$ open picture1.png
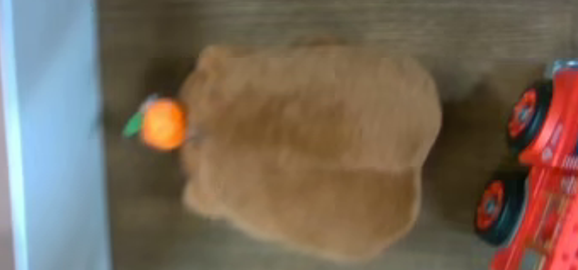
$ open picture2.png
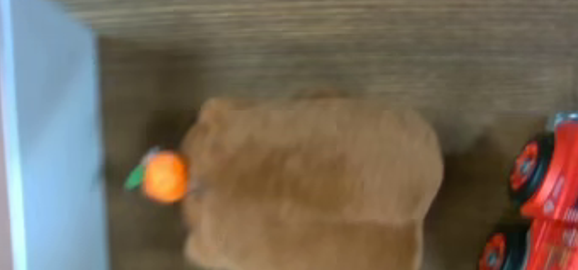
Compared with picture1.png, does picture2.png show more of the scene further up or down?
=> up
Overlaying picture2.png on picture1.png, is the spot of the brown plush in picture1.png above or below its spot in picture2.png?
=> above
